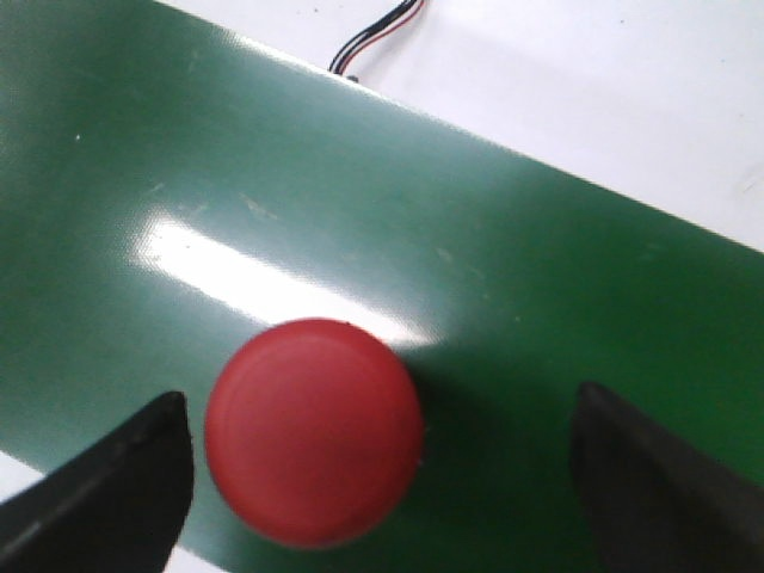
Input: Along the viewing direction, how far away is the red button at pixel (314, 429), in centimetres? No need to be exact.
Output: 11
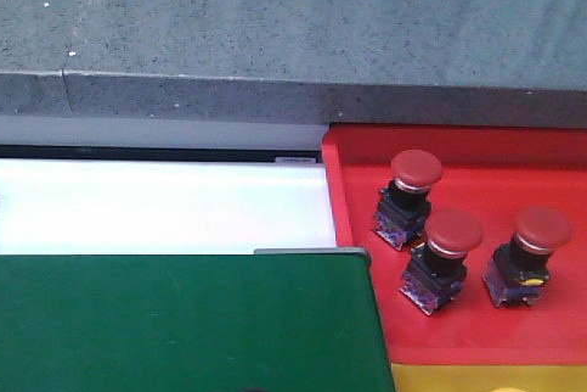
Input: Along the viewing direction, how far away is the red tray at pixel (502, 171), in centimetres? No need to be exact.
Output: 55
